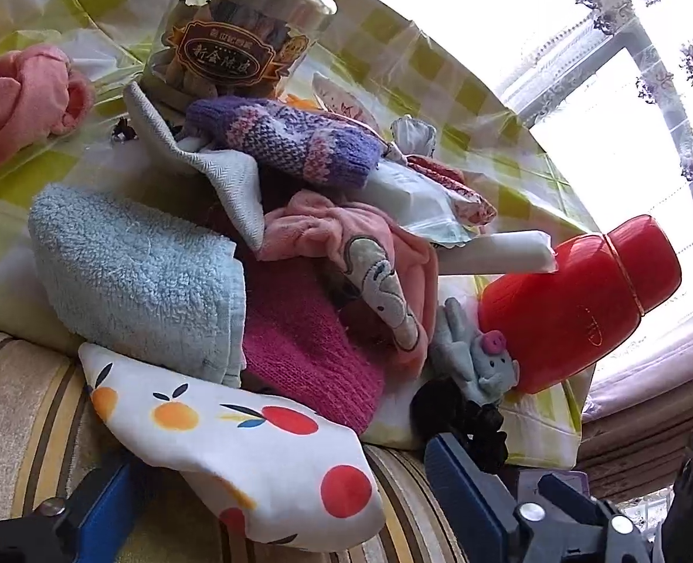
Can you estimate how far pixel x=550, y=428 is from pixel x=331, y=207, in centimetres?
That's roughly 39.0 centimetres.
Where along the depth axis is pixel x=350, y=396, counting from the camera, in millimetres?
I'd say 173 millimetres.
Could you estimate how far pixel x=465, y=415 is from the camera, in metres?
Maybe 0.242 metres.
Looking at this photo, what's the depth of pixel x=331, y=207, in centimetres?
20.8 centimetres.
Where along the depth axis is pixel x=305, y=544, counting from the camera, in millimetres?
Around 87 millimetres.
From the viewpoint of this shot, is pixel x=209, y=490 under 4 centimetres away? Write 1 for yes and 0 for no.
0
